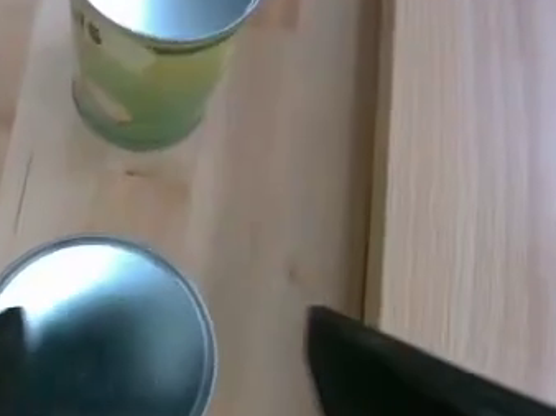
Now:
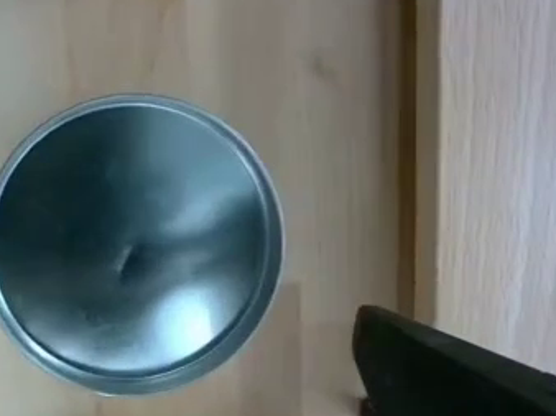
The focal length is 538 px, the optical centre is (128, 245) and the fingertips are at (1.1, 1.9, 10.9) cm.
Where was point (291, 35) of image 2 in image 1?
[273, 243]
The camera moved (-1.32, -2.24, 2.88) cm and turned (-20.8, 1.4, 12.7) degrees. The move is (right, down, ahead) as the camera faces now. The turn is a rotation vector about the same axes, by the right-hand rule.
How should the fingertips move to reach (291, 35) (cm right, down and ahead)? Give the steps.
In image 1: (273, 243)
Lens distortion: small
With the camera's turn undone = (273, 243) rotated by (20.8, -1.4, -12.7) degrees = (243, 6)
Parallax in x = 243 - 291 = -48 px
Pixels from centre = 243 - 128 = 115 px
Depth = (focal length * move right - pixels from centre * move ahead) / parallax = (538 * (-1.32) - 115 * 2.88) / (-48) = (-710.16 - 331.2) / (-48) = -1041.36 / (-48) = 21.7 cm
Right of the camera = (x - centre x) * depth / focal length = (291 - 128) * 21.7 / 538 = 6.6 cm
Down from the camera = (y - centre y) * depth / focal length = (35 - 245) * 21.7 / 538 = -8.5 cm
Offset = (right, down, depth) - fingertips = (6.6, -8.5, 21.7) - (1.1, 1.9, 10.9) = (5.5, -10.4, 10.8) cm
Would closing now pinch that exact spot? no
